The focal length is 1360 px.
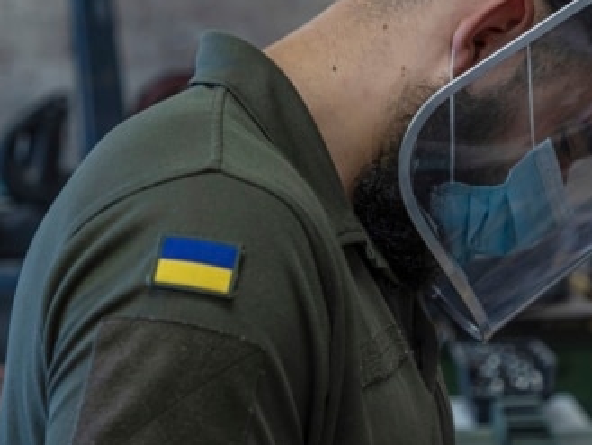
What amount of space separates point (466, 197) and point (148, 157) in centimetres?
35

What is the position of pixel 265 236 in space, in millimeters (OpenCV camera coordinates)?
(-21, 10, 944)

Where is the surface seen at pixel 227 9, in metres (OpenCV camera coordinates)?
(-0.37, -1.16, 7.42)

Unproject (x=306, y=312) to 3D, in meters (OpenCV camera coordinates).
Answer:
(0.01, 0.06, 0.95)

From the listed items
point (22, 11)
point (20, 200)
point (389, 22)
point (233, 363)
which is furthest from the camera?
point (22, 11)

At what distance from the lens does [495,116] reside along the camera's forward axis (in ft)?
3.87

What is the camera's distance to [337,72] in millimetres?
1178

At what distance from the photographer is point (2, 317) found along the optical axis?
4325 millimetres

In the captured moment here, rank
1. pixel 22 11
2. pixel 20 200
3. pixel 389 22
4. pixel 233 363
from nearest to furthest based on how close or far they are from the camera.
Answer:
pixel 233 363
pixel 389 22
pixel 20 200
pixel 22 11

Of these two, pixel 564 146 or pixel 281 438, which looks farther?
pixel 564 146

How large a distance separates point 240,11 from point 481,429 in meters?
5.01

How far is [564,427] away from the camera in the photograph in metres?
2.78

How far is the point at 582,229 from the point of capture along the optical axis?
1.35 m

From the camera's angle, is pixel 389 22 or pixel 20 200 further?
pixel 20 200

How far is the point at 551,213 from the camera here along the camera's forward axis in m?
1.28

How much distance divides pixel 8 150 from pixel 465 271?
11.9 feet

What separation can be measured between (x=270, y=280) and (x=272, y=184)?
82 millimetres

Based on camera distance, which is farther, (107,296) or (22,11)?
(22,11)

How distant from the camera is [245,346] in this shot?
2.95 ft

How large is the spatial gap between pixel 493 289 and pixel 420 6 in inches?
12.3

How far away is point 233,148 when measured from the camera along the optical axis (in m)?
1.00

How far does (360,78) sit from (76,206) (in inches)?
12.0

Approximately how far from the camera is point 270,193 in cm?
97
